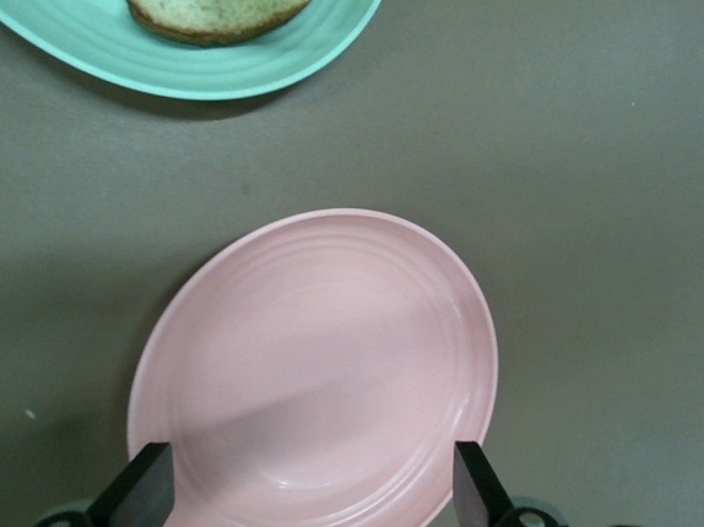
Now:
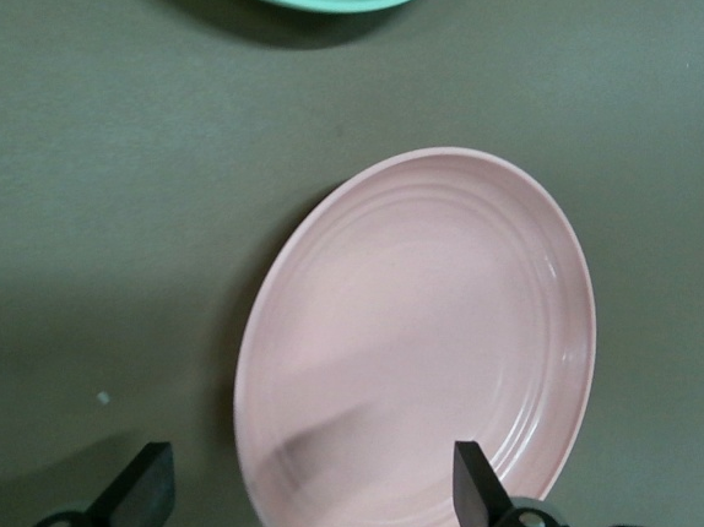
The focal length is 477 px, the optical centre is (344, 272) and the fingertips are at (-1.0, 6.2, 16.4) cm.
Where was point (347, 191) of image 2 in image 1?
[250, 242]
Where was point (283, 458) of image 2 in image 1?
[183, 458]
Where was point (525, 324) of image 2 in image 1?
[433, 355]
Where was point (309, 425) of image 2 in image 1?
[208, 432]
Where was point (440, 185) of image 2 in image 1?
[346, 236]
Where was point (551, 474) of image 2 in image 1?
[446, 493]
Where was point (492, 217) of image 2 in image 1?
[398, 262]
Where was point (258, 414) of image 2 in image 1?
[154, 423]
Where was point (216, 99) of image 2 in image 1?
[126, 167]
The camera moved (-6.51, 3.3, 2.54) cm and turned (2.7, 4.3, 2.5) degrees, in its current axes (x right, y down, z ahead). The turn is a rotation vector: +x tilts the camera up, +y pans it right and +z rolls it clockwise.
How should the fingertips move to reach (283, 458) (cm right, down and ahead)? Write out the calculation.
Same point in image 1: (183, 458)
Lens distortion: small
Corrected for the turn = (183, 458) rotated by (-2.7, -4.3, -2.5) degrees = (147, 498)
Shift in x = 147 − 283 = -136 px
Pixels from centre = 147 − 344 = -197 px
Depth = (focal length × move right − pixels from centre × move ahead) / shift = (477 × (-6.51) − (-197) × 2.54) / (-136) = (-3105.27 − (-500.38)) / (-136) = -2604.89 / (-136) = 19.2 cm
Right of the camera = (x − centre x) × depth / focal length = (283 − 344) × 19.2 / 477 = -2.5 cm
Down from the camera = (y − centre y) × depth / focal length = (458 − 272) × 19.2 / 477 = 7.5 cm
Offset = (right, down, depth) − fingertips = (-2.5, 7.5, 19.2) − (-1.0, 6.2, 16.4) = (-1.5, 1.3, 2.8) cm
If I closed now, would that point be between the fingertips? no
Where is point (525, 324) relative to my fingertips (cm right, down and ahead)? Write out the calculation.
Same point in image 1: (433, 355)
Lens distortion: small
Corrected for the turn = (433, 355) rotated by (-2.7, -4.3, -2.5) degrees = (401, 374)
Shift in x = 401 − 525 = -124 px
Pixels from centre = 401 − 344 = 57 px
Depth = (focal length × move right − pixels from centre × move ahead) / shift = (477 × (-6.51) − 57 × 2.54) / (-124) = (-3105.27 − 144.78) / (-124) = -3250.05 / (-124) = 26.2 cm
Right of the camera = (x − centre x) × depth / focal length = (525 − 344) × 26.2 / 477 = 9.9 cm
Down from the camera = (y − centre y) × depth / focal length = (324 − 272) × 26.2 / 477 = 2.9 cm
Offset = (right, down, depth) − fingertips = (9.9, 2.9, 26.2) − (-1.0, 6.2, 16.4) = (10.9, -3.3, 9.8) cm
If I closed now, would that point be between the fingertips? no
